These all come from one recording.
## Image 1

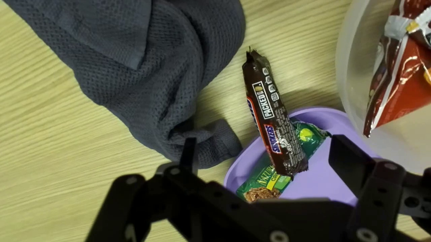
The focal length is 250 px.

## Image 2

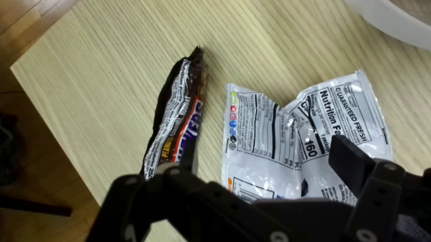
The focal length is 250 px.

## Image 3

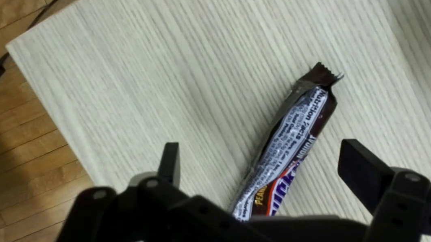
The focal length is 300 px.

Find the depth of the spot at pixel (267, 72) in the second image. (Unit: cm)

21.1

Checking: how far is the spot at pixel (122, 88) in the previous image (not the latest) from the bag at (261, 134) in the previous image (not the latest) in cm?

14.2

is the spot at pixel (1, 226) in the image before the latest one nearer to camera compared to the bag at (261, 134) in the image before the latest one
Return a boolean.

false

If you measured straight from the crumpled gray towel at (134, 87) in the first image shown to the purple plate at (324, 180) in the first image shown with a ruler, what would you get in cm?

26.4

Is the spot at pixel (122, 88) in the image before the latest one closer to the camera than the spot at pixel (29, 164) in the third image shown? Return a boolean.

true

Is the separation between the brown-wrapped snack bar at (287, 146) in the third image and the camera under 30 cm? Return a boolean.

true

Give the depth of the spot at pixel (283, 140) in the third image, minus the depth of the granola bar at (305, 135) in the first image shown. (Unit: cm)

-9.2

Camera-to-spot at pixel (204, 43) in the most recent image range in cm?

20.0

